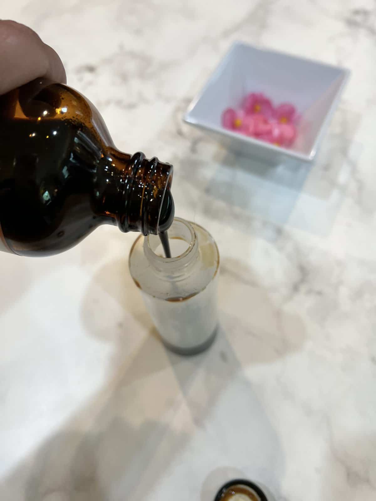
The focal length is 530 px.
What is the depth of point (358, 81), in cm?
34.9
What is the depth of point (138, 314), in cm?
27.4
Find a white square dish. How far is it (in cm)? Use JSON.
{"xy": [277, 87], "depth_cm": 33.2}
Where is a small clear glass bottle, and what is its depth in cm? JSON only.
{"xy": [179, 285], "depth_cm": 22.0}
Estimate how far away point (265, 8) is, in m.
0.396
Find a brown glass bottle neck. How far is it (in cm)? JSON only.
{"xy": [135, 192], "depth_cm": 17.8}
